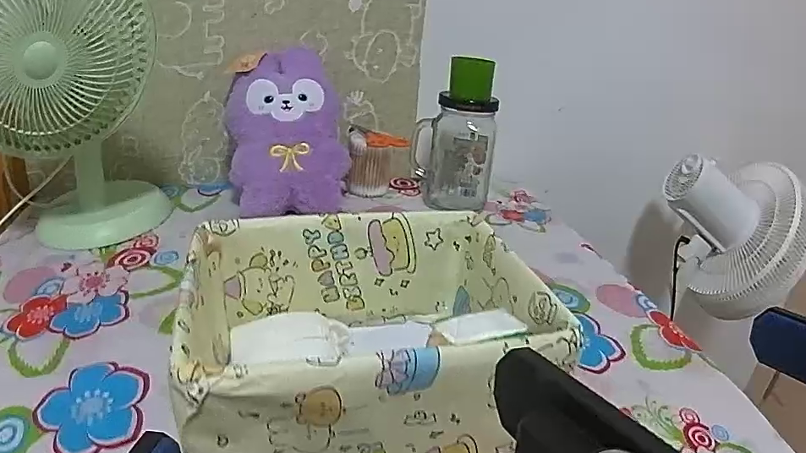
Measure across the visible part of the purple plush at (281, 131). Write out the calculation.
Actual size ≈ 12.1 cm
Edge pixels: (232, 136), (337, 127)
Apparent size = √((337 − 232)² + (136 − 127)²) = 105 px
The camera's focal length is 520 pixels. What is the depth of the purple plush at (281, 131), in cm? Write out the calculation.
Distance from the camera = focal length × actual size ÷ apparent size = 520 × 12.1 ÷ 105 = 59.9 cm
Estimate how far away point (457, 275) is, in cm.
37.7
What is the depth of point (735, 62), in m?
0.74
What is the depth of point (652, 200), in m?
0.85
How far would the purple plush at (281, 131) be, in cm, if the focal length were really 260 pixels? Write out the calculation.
Distance from the camera = focal length × actual size ÷ apparent size = 260 × 12.1 ÷ 105 = 30.0 cm
